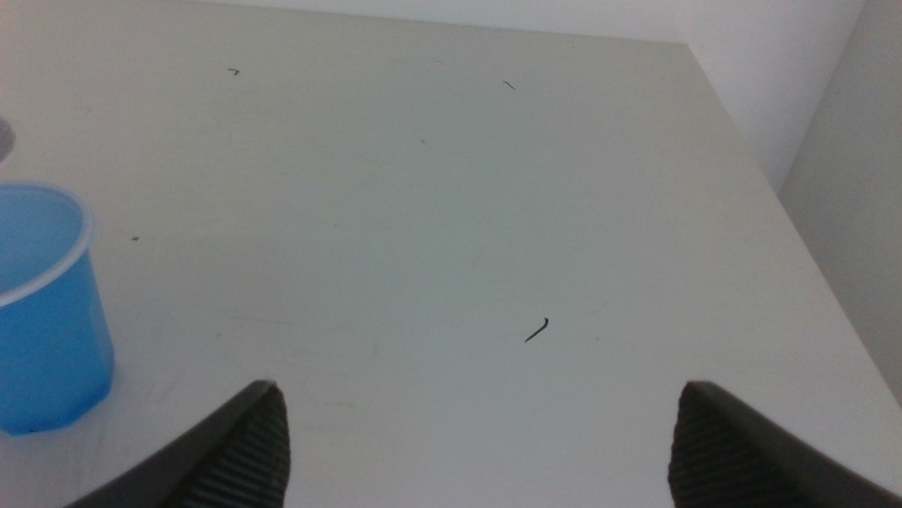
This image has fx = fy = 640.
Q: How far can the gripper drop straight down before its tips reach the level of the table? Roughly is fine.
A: 12 centimeters
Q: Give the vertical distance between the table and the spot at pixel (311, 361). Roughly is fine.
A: 0 centimeters
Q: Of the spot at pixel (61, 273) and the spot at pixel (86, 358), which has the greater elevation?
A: The spot at pixel (61, 273)
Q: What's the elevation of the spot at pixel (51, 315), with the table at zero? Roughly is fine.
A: 5 centimeters
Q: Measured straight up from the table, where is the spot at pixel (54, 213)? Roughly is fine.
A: 6 centimeters
